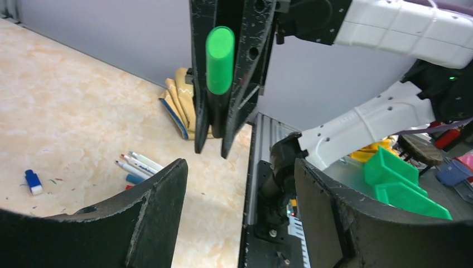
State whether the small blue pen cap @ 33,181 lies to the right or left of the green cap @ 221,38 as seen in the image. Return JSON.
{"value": "left"}
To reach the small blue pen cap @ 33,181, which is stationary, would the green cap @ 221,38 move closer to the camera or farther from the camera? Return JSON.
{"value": "farther"}
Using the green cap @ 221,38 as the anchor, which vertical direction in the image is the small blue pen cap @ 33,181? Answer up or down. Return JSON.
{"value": "down"}
